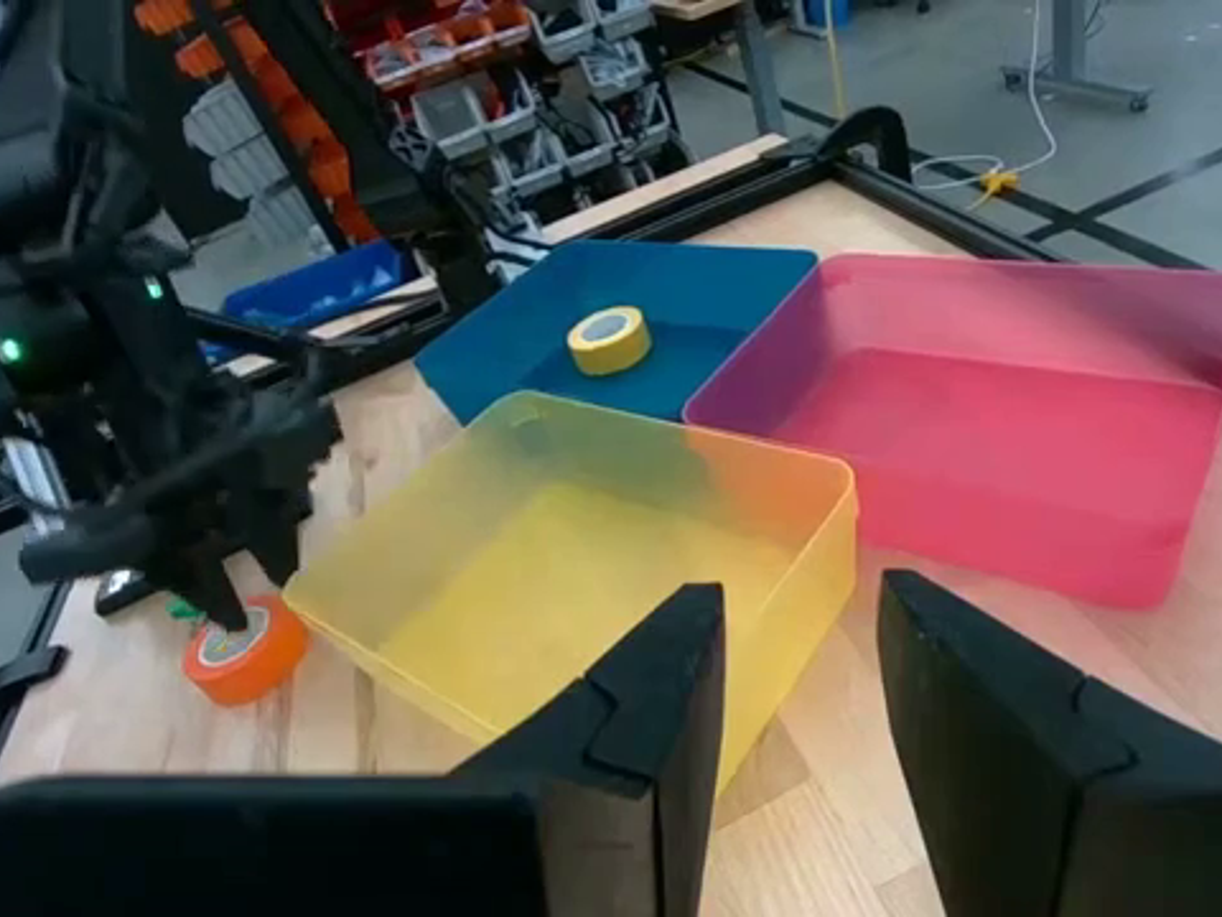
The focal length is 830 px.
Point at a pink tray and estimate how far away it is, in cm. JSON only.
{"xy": [1011, 385], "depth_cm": 50.0}
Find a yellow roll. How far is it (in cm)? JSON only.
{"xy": [609, 345], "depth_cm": 61.5}
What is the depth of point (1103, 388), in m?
0.477
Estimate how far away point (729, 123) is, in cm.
356.8
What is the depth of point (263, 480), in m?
0.434
